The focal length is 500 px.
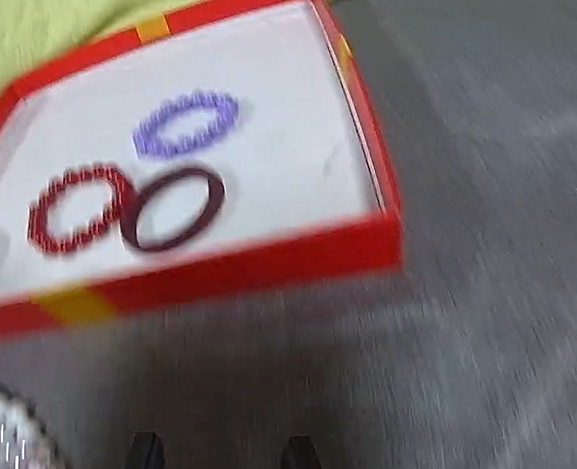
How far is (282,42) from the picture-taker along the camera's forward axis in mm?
322

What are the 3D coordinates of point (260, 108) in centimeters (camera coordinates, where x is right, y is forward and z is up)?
(-1.4, 26.7, 6.9)

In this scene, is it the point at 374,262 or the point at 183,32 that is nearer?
the point at 374,262

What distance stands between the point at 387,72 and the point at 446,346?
0.600 feet

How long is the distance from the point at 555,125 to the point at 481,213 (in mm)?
82

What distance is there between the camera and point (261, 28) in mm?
346

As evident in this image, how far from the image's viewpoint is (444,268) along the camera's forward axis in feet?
0.579

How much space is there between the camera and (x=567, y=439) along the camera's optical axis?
0.124 m

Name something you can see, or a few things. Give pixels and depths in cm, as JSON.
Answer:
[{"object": "grey blanket", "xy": [570, 395], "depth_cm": 13.3}]

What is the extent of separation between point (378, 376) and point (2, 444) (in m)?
0.138

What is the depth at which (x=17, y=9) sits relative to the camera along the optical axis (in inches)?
15.62

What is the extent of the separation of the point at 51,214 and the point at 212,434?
16.0 cm

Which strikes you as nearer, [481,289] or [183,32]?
[481,289]

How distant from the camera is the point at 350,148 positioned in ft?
0.752

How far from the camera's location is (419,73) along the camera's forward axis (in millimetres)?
275

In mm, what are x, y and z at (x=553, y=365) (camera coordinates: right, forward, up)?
(88, 142, -38)

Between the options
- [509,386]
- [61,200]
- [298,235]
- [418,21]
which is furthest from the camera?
[418,21]

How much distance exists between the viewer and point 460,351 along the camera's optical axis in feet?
0.501
